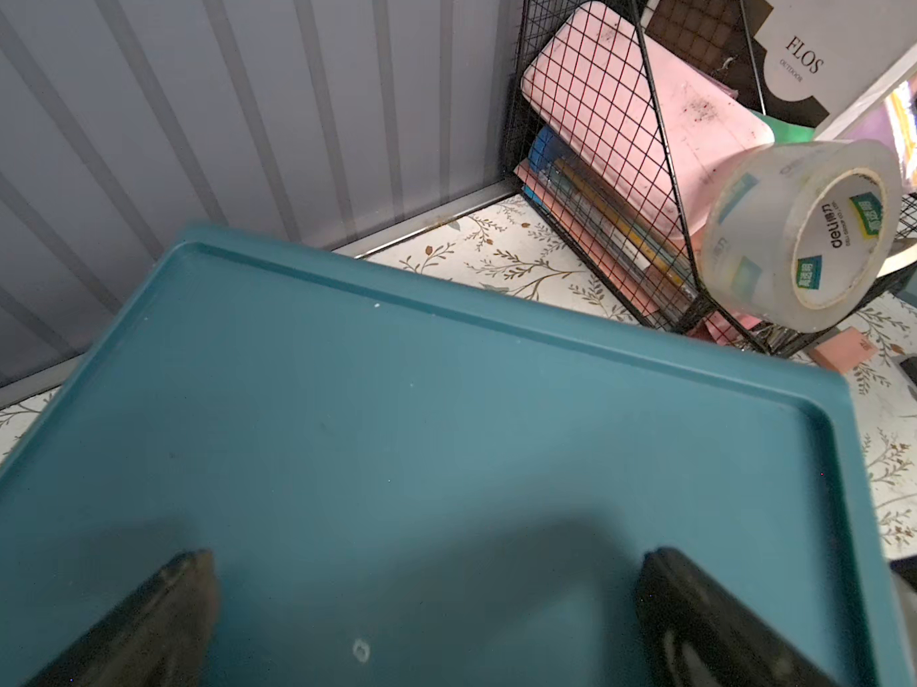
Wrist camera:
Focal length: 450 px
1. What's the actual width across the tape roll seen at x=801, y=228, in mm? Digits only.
117
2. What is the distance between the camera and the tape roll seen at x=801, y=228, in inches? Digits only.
9.9
